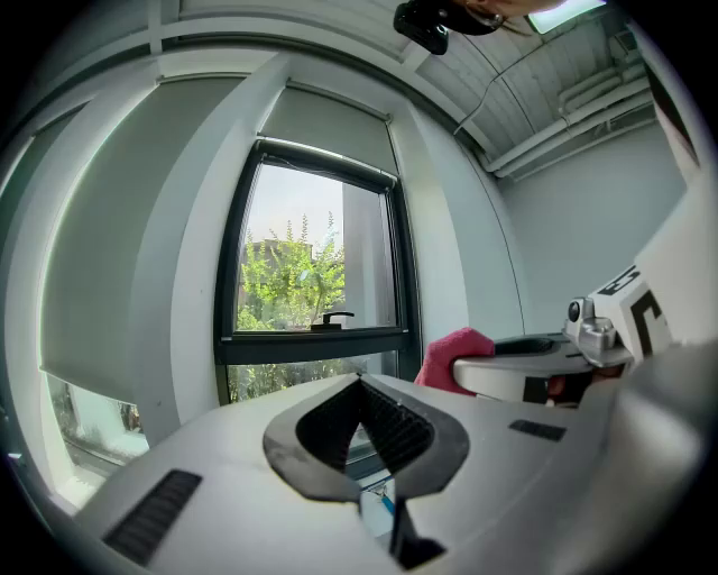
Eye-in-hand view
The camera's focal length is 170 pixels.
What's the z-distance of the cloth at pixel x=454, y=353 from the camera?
0.125 m.
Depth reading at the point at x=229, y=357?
0.425 m.
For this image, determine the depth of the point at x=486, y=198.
0.892 m.
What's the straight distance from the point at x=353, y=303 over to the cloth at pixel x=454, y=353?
0.658 m.
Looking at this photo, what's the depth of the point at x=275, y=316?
0.607 m.
